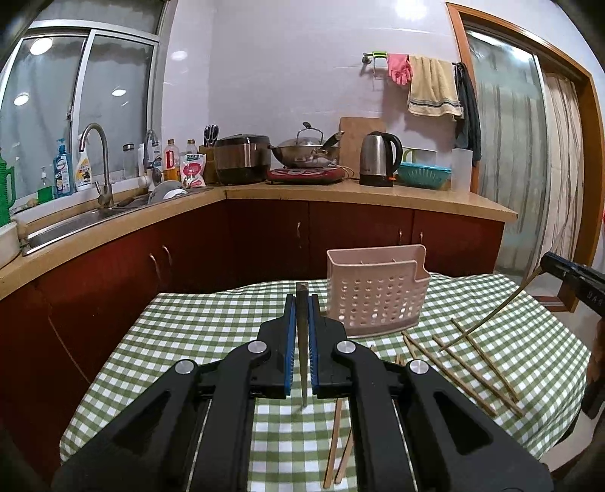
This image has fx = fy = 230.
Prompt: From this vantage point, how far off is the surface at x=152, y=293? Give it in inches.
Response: 22.9in.

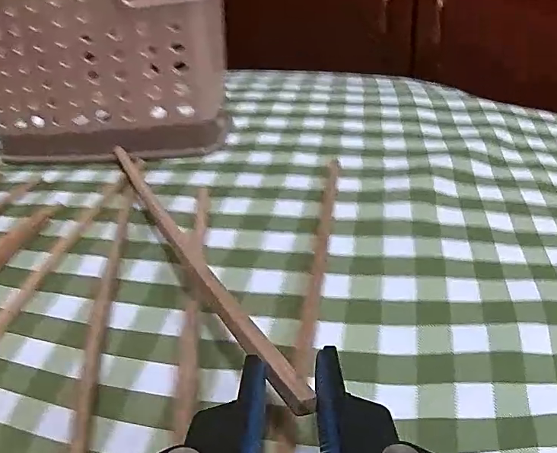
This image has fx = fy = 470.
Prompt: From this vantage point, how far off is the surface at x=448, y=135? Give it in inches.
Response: 12.6in.

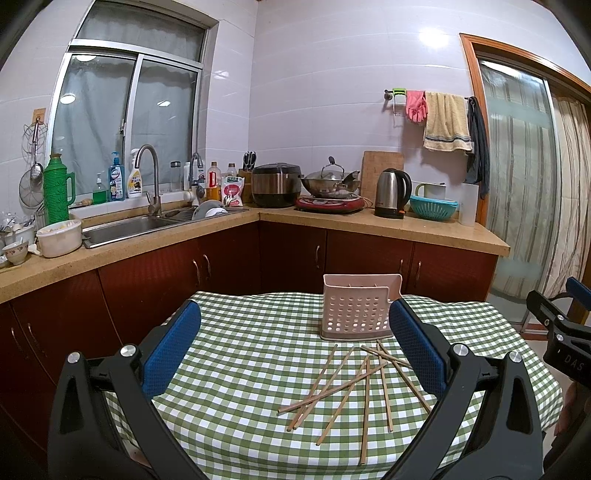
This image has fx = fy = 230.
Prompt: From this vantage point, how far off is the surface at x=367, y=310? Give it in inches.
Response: 18.1in.

